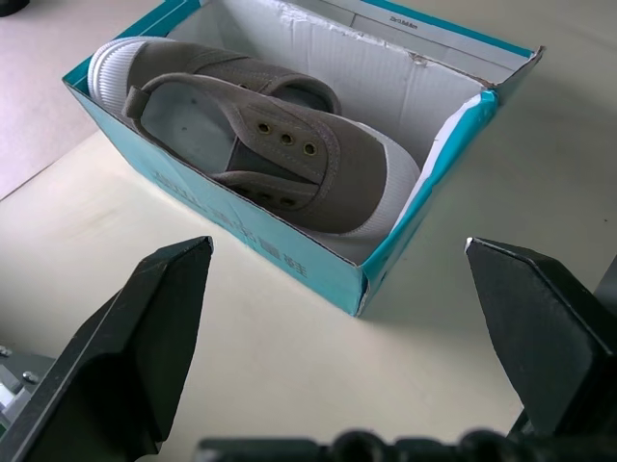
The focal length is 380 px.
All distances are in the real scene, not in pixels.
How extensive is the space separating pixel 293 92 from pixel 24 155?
0.701 ft

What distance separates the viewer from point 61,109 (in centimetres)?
30.0

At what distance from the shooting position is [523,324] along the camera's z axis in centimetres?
7.6

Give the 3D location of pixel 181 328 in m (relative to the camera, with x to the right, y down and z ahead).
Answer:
(-0.026, 0.020, 0.078)

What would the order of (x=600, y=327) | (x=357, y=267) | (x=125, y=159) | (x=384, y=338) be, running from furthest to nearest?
(x=125, y=159), (x=384, y=338), (x=357, y=267), (x=600, y=327)

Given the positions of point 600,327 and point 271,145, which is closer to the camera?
point 600,327

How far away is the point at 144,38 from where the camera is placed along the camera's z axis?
0.205 meters

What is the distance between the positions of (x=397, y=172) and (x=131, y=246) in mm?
172

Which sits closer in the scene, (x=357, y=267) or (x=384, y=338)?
(x=357, y=267)

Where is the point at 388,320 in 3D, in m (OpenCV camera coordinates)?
(0.044, 0.048, 0.207)

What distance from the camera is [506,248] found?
0.283 ft

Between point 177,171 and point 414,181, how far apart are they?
0.125m

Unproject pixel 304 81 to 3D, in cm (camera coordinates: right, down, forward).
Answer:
(-0.2, -8.7, 21.6)

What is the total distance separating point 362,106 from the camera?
24.2 cm

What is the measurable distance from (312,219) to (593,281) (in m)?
0.159

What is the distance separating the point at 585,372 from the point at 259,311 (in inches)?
6.86

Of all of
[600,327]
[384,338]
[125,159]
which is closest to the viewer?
[600,327]

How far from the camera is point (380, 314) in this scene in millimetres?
210

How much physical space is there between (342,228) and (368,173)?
3.2cm

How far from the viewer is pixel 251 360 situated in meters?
0.206

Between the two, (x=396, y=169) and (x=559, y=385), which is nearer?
(x=559, y=385)

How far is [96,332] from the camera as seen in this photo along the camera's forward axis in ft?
0.202

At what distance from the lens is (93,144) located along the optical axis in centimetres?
28.4
